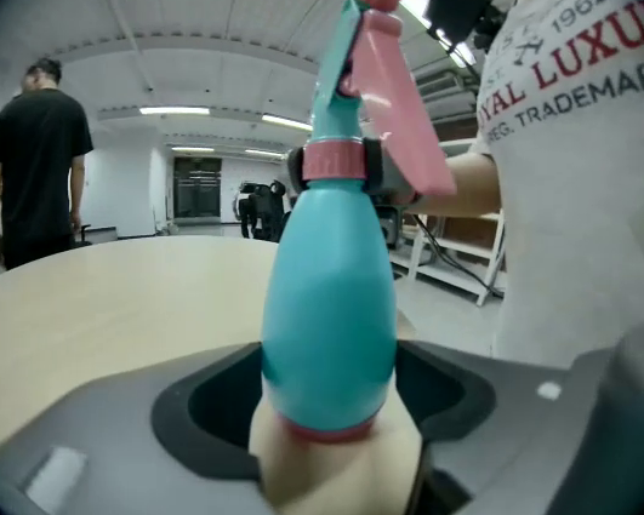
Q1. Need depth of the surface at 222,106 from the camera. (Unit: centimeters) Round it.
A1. Maybe 280 centimeters.

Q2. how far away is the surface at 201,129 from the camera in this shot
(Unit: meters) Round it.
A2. The camera is 3.72 meters from the surface at 201,129.

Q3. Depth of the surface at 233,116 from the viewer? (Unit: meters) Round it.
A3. Roughly 3.07 meters.

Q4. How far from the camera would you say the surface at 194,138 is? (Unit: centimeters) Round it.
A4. I'd say 415 centimeters.

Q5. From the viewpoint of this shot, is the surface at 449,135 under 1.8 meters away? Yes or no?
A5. no

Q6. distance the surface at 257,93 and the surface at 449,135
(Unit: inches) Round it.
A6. About 133 inches apart.

